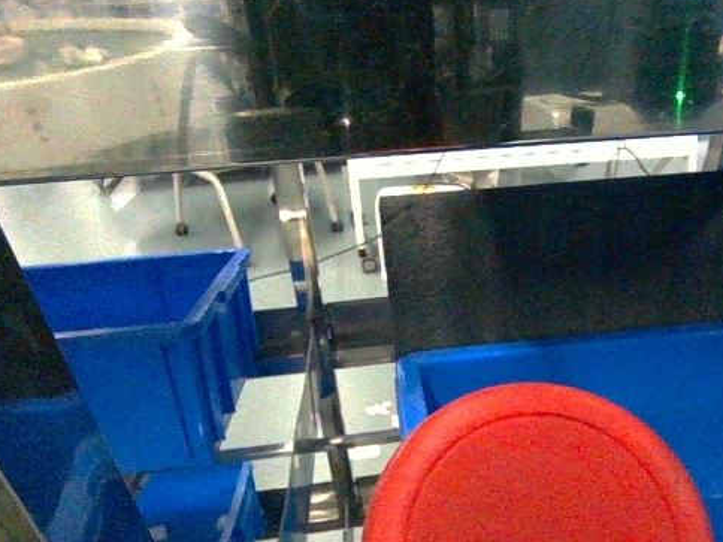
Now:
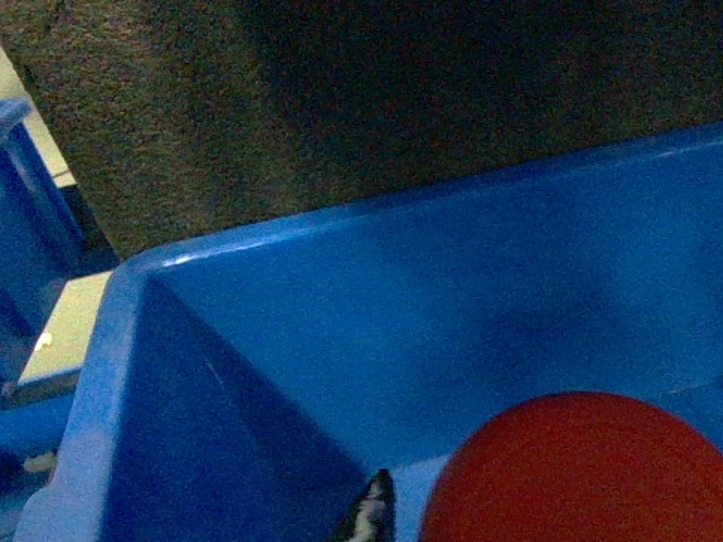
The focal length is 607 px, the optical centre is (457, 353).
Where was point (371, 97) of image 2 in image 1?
[550, 286]
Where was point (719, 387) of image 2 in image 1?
out of view
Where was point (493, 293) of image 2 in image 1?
hidden
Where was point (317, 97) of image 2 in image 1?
[523, 284]
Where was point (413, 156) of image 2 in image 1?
[566, 319]
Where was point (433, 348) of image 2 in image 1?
hidden
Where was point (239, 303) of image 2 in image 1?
[457, 390]
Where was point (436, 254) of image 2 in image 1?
[573, 376]
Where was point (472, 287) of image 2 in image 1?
hidden
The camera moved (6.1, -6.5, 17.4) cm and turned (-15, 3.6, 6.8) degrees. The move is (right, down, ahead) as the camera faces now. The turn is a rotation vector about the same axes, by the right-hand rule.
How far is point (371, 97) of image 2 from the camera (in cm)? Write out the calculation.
Match in image 1: (550, 286)
Lens distortion: small
Corrected for the turn = (550, 286) rotated by (15, -3.6, -6.8) degrees = (497, 109)
Shift in x = 497 - 371 = 126 px
Pixels from centre = 497 - 457 = 40 px
Depth = (focal length * move right - pixels from centre * move ahead) / shift = (607 * 6.1 - 40 * 17.4) / 126 = (3702.7 - 696) / 126 = 3006.7 / 126 = 23.9 cm
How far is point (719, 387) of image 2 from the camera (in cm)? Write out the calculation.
Match in image 1: out of view, so can't triangulate
Depth ≈ 37.4 cm
